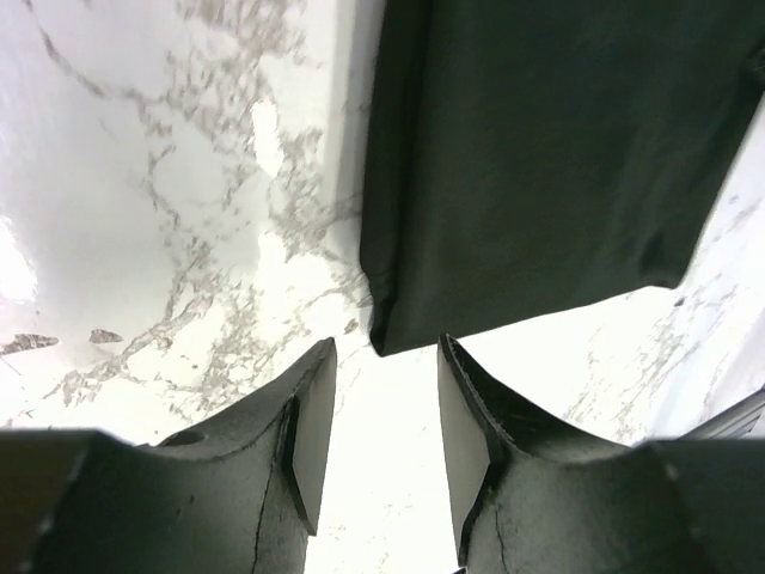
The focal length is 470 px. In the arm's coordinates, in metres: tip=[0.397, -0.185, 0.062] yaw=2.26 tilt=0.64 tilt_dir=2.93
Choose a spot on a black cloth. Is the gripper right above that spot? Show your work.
Black cloth: at (554, 142)
Spot straight below the gripper: (323, 285)
Offset right in the image ≈ 0.096 m
Offset up in the image ≈ 0.048 m
Image right, in the arm's axes = (cos(yaw), sin(yaw)) = (cos(2.26), sin(2.26)) = (-0.636, 0.772)
Image up, in the arm's axes = (-sin(yaw), cos(yaw)) = (-0.772, -0.636)
Move = offset right × image right + offset up × image up = 0.096 × (-0.636, 0.772) + 0.048 × (-0.772, -0.636) = (-0.098, 0.044) m
New position = tip + move = (0.397, -0.185) + (-0.098, 0.044) = (0.299, -0.141) m
Length of the move = √((-0.098)² + 0.044²) = 0.107 m
Lined up (within 0.02 m)? 0.107 ≥ 0.02, so no
